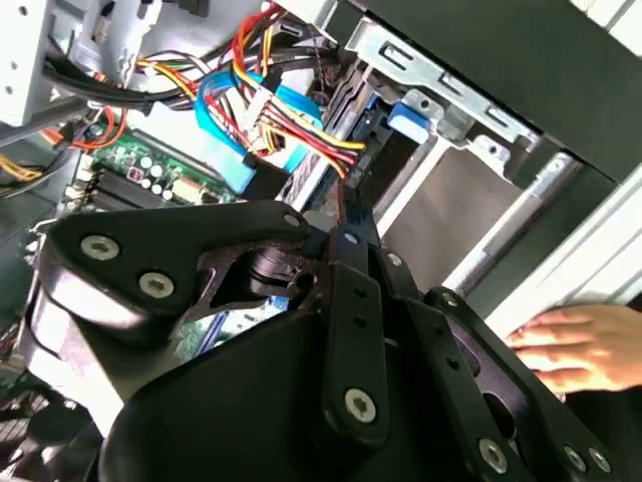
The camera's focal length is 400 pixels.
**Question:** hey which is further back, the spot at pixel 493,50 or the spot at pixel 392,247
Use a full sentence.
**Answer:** Looking at the spot at pixel 493,50 and the spot at pixel 392,247, the one further back is the spot at pixel 392,247.

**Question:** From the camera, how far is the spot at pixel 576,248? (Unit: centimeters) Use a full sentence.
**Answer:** From the lens, the spot at pixel 576,248 is about 37.3 cm away.

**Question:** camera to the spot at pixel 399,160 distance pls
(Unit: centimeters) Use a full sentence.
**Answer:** By my estimate, the spot at pixel 399,160 is 17.2 cm from the camera.

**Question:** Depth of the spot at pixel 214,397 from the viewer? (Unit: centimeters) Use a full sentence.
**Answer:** The spot at pixel 214,397 appears at a camera distance of 6.3 cm.

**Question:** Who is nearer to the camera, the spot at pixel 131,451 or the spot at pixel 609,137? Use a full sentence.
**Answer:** Comparing how far the spot at pixel 131,451 and the spot at pixel 609,137 are from the camera, the nearer is the spot at pixel 131,451.

